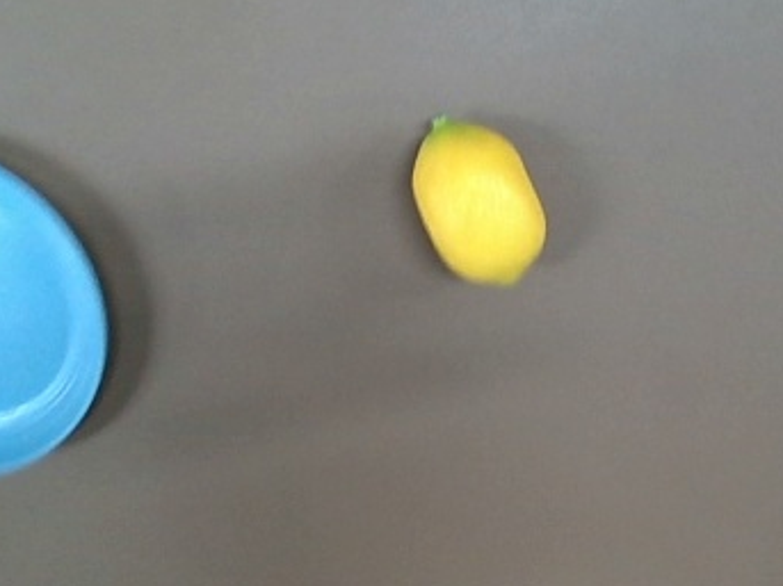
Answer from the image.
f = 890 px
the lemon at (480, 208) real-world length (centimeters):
9.5
